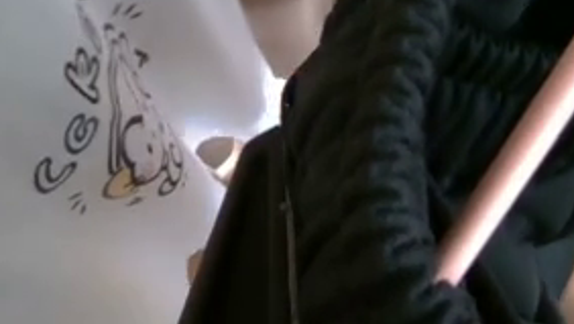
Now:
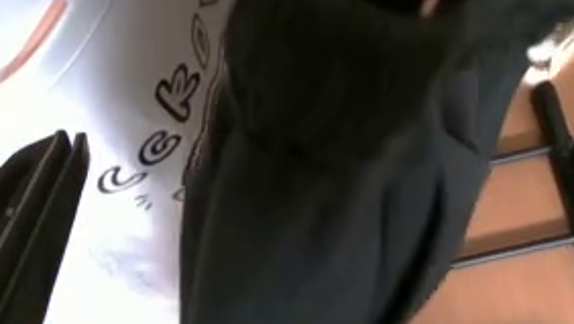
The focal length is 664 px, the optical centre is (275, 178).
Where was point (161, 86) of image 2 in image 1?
[69, 68]
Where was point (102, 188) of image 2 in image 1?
[39, 186]
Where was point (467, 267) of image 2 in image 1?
hidden
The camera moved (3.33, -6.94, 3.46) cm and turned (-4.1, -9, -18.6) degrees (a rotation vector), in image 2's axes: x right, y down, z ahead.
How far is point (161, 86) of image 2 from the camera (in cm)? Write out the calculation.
Same point in image 1: (69, 68)
Lens distortion: small
Corrected for the turn = (69, 68) rotated by (4.1, 9, 18.6) degrees = (227, -20)
Disparity in y = -20 - 86 = -106 px
Pixels from centre = -20 - 178 = -198 px
Depth = (focal length * move down - pixels from centre * move ahead) / disparity = (664 * (-6.94) - (-198) * 3.46) / (-106) = (-4608.16 - (-685.08)) / (-106) = -3923.08 / (-106) = 37.0 cm
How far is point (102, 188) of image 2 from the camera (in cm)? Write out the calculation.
Same point in image 1: (39, 186)
Lens distortion: small
Corrected for the turn = (39, 186) rotated by (4.1, 9, 18.6) degrees = (165, 83)
Disparity in y = 83 - 188 = -105 px
Pixels from centre = 83 - 178 = -95 px
Depth = (focal length * move down - pixels from centre * move ahead) / disparity = (664 * (-6.94) - (-95) * 3.46) / (-105) = (-4608.16 - (-328.7)) / (-105) = -4279.46 / (-105) = 40.8 cm
